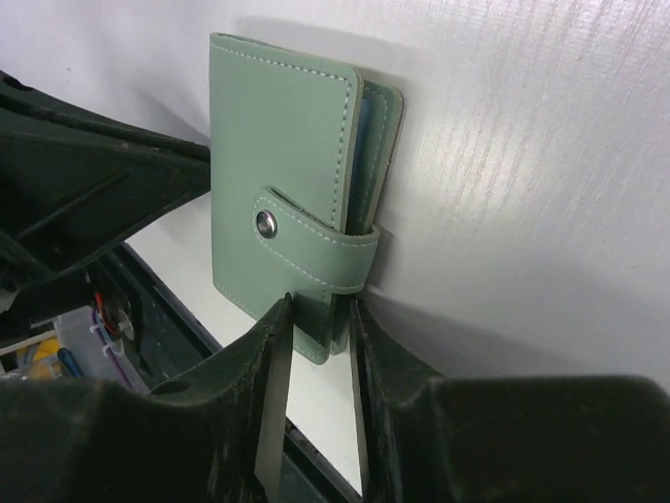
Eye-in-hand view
pixel (250, 26) z distance from camera (metres): 0.147
spatial distance pixel (544, 127) to pixel (456, 187) (metres): 0.026
pixel (548, 211) distance from lens (metres): 0.095
